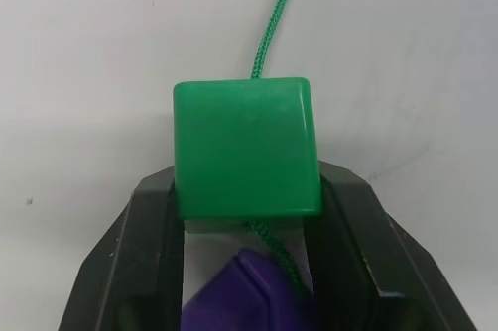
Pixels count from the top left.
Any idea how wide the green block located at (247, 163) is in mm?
28 mm
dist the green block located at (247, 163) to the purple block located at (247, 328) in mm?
36 mm
